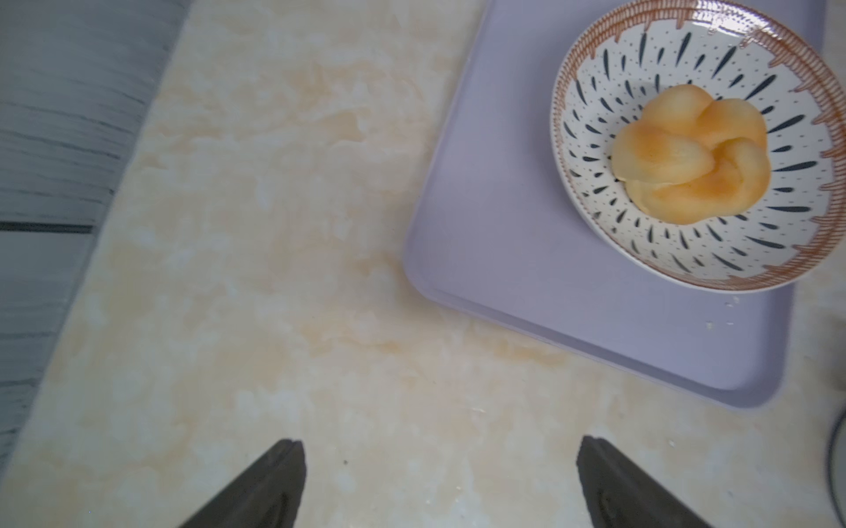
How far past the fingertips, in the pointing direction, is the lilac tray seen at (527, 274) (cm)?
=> 12.1
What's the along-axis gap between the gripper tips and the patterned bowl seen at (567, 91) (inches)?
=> 6.8
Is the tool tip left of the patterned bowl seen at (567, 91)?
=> yep
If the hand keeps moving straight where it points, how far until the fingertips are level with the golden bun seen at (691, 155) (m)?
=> 0.123
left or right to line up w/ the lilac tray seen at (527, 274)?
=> right
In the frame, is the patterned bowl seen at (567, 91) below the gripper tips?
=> nope
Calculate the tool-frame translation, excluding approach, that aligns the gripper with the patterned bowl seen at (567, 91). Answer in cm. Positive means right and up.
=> [+9.3, +10.3]
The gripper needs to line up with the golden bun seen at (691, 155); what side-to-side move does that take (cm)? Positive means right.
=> +15.3
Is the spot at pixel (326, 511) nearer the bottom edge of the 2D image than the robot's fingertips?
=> yep
